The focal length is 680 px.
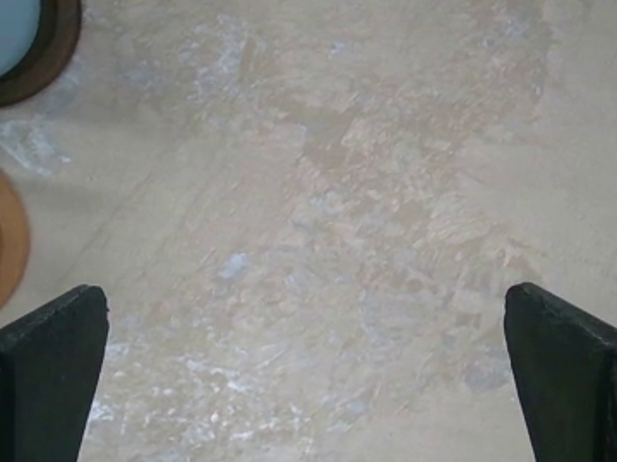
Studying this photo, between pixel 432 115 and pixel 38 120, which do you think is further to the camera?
pixel 432 115

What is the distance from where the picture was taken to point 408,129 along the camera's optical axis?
340 millimetres

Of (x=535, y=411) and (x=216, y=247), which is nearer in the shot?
(x=535, y=411)

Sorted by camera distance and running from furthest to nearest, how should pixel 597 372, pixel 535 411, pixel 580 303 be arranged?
pixel 580 303, pixel 535 411, pixel 597 372

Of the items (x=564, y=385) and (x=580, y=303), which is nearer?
(x=564, y=385)

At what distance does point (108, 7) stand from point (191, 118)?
2.51 inches

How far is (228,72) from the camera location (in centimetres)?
32.4

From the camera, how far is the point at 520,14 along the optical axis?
344mm

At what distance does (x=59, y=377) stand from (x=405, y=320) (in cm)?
24.7

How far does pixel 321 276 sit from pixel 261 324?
0.04 m

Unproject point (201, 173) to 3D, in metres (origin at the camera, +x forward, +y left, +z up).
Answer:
(0.326, 0.052, 0.028)

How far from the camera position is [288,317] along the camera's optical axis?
33.9 centimetres

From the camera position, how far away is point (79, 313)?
13.3 centimetres

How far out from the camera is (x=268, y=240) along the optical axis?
33.4cm

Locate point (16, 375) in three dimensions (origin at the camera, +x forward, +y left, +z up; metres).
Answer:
(0.105, 0.046, -0.023)

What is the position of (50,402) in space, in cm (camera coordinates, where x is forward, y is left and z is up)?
(11.8, 4.5, -3.0)

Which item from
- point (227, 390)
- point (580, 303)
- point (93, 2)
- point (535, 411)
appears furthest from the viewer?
point (580, 303)

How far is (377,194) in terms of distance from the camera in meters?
0.34

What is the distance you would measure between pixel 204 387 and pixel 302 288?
0.07 m

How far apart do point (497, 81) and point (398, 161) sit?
0.220 ft

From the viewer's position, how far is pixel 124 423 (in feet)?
1.09

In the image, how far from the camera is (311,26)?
12.92 inches

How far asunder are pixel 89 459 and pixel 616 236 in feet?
0.97
